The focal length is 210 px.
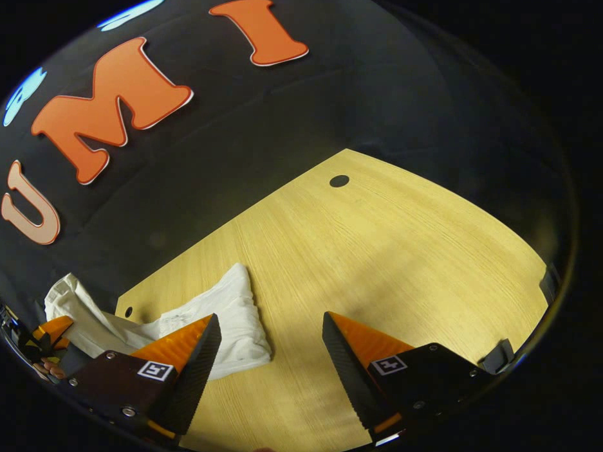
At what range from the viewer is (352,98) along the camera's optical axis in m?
0.484

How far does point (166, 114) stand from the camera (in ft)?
0.994

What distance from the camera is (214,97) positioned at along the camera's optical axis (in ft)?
1.090

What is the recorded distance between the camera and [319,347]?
0.251 meters

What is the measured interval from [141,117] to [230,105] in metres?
0.200

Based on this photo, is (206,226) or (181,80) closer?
(181,80)

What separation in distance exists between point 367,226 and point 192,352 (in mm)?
358

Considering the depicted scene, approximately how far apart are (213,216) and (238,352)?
423 millimetres

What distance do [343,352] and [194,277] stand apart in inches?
19.18

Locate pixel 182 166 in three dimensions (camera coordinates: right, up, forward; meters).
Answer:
(-0.272, 0.163, 0.407)

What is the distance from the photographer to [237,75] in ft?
1.043

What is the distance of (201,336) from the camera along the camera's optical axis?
10.1 centimetres

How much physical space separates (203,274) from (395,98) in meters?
0.820

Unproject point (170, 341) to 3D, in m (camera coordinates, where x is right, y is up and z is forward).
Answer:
(-0.075, -0.080, 0.088)

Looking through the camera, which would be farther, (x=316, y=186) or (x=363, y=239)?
(x=316, y=186)

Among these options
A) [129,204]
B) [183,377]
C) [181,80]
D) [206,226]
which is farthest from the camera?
[206,226]

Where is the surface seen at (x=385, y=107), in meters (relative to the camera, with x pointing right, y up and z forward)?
(0.287, 0.419, 0.515)

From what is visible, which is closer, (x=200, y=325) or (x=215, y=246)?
(x=200, y=325)

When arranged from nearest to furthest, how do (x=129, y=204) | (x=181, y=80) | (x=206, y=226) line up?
(x=181, y=80), (x=129, y=204), (x=206, y=226)

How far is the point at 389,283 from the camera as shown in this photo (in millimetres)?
283

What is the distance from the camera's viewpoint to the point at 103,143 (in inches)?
10.01

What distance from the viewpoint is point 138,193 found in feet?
1.268

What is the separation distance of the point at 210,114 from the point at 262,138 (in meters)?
0.147
